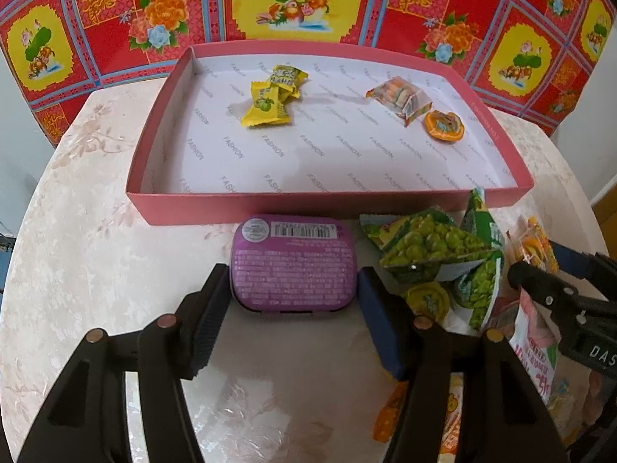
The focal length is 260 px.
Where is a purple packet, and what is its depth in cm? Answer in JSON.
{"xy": [287, 263], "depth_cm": 11.1}
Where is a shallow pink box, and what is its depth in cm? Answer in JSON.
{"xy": [344, 159], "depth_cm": 17.1}
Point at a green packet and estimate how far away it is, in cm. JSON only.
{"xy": [478, 222], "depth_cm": 10.8}
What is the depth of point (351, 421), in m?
0.088
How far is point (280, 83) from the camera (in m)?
0.187
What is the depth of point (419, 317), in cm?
7.4
